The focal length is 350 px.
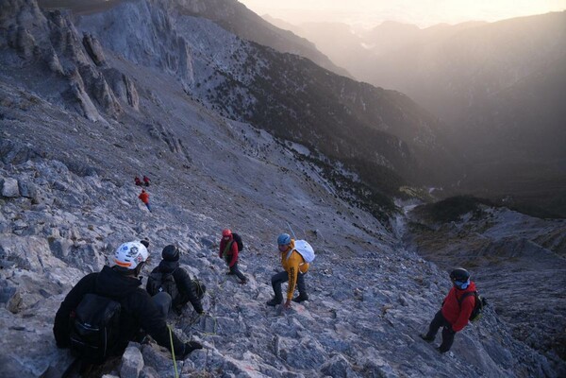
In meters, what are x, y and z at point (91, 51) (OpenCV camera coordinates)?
(-20.00, -14.37, 36.44)

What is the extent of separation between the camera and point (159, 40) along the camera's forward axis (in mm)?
69062

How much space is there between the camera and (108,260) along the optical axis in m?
8.77

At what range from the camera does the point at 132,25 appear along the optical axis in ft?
212

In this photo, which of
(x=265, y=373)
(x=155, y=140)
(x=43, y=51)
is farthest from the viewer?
(x=155, y=140)

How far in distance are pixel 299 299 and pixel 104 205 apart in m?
8.47

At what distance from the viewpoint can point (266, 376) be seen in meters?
5.98

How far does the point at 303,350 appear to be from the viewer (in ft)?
24.3

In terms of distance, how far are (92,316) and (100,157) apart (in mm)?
17456

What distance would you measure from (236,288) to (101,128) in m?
21.6

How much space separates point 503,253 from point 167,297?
3955cm

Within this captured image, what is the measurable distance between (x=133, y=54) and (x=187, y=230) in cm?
5767

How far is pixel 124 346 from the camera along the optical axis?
5293 mm

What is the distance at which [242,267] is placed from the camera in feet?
41.0

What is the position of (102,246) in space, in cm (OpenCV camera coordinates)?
(-481, 152, 927)

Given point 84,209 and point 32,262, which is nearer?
point 32,262

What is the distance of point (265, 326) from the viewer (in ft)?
26.6

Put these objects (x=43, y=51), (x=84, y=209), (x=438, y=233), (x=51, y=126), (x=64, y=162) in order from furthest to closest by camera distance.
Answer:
1. (x=438, y=233)
2. (x=43, y=51)
3. (x=51, y=126)
4. (x=64, y=162)
5. (x=84, y=209)

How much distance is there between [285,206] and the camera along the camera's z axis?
37.5 metres

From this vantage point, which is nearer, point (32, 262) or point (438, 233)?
point (32, 262)

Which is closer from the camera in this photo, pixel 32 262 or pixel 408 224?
pixel 32 262

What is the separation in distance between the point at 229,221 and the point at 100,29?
5803 centimetres

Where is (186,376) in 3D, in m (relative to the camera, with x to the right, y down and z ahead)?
(-1.49, 2.88, 5.36)
